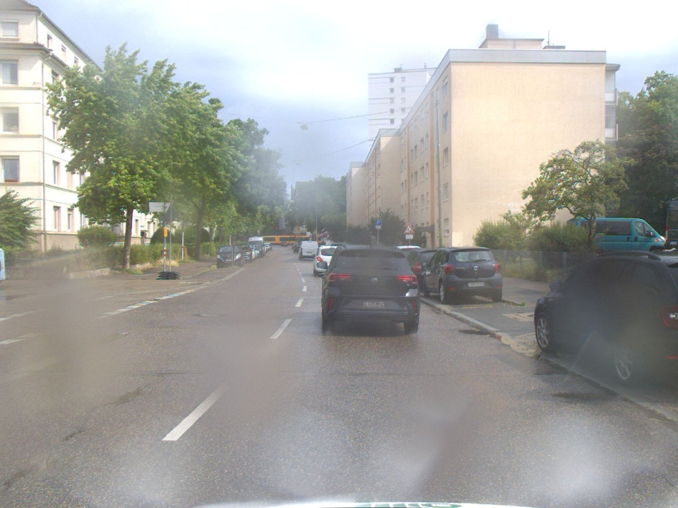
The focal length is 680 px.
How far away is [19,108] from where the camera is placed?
45.9 m

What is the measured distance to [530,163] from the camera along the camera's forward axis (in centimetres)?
5359

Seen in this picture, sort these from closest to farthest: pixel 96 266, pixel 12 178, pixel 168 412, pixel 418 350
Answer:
pixel 168 412, pixel 418 350, pixel 96 266, pixel 12 178

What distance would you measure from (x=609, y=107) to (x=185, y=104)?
119 feet

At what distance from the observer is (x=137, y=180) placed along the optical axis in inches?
1290

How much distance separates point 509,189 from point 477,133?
4901 millimetres

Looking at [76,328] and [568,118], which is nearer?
[76,328]

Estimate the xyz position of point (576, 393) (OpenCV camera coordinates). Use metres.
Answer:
(2.55, 1.43, 7.25)

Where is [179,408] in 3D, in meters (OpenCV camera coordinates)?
(-1.49, 1.38, 6.49)

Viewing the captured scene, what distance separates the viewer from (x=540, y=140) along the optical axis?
53.6m

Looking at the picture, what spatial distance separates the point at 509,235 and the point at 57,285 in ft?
74.8

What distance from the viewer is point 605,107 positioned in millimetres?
53975

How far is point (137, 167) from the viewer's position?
32.9 metres

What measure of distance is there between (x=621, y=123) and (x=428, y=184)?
59.2 feet

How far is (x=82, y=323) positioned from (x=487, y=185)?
4396 cm

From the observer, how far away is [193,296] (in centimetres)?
2022

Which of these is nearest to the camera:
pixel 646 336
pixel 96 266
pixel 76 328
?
pixel 646 336

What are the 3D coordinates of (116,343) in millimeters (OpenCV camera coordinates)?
(-3433, 1325, 10779)

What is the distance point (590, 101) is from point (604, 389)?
1998 inches

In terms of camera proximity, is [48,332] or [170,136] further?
[170,136]

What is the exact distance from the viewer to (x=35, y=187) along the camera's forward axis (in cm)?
4600

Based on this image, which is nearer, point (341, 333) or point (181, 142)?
point (341, 333)

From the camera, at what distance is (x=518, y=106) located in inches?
2104
